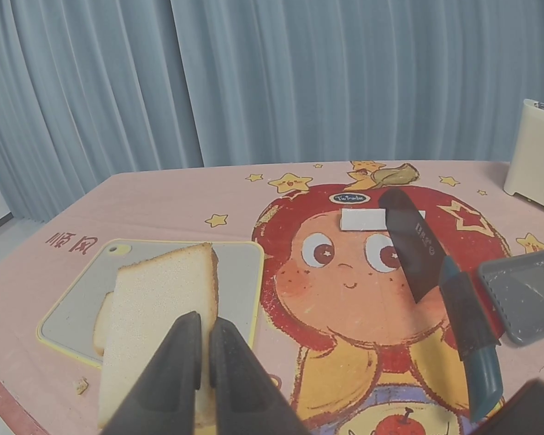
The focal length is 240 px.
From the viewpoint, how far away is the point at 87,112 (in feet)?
3.411

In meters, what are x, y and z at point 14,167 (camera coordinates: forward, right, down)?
(1.408, -2.417, -0.451)

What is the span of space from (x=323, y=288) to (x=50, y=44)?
5.714ft

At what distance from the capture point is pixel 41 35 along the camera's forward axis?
0.734 m

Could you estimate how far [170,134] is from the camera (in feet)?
3.373

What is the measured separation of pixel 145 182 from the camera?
1.743 ft

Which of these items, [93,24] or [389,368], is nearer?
[389,368]

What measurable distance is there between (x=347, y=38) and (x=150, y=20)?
30.89 inches

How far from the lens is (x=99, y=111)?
1.033 m

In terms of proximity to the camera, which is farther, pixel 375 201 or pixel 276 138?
pixel 276 138

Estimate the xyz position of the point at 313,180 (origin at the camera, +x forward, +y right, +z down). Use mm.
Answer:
(465, 80, -69)

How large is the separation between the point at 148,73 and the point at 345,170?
95.8 centimetres

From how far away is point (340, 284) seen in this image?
0.261m

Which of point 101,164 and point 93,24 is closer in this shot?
point 93,24

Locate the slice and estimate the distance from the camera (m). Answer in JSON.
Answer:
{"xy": [160, 307], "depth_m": 0.091}

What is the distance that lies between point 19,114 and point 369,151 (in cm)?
234.1

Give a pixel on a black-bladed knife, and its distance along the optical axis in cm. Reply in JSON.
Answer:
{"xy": [416, 248], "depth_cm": 24.2}

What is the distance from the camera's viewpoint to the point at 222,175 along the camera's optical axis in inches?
20.39

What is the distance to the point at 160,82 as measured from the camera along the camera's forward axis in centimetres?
87.8

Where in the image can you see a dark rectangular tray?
[532, 296]
